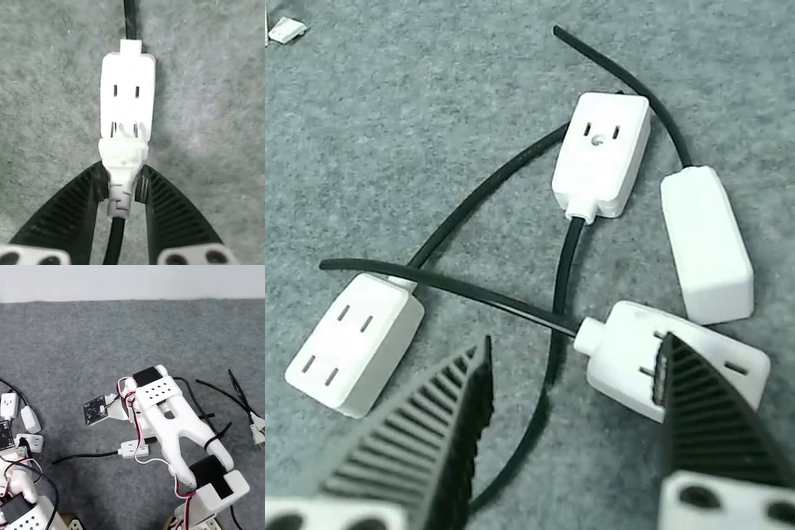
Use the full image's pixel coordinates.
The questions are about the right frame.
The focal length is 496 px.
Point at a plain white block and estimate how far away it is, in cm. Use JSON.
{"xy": [706, 242], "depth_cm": 15.7}
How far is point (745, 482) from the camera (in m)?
0.07
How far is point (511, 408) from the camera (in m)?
0.18
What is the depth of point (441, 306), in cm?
20.3
